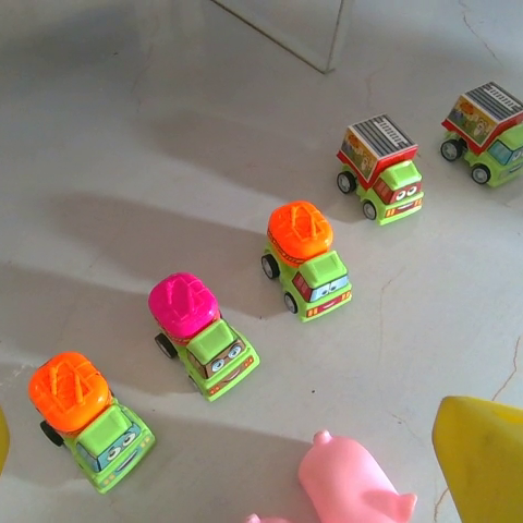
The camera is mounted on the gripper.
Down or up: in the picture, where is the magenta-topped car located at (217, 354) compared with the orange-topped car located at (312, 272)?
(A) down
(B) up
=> (A)
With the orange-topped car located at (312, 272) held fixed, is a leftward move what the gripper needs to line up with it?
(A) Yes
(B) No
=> (B)
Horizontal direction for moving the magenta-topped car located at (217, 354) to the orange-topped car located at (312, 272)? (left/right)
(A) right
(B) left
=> (A)
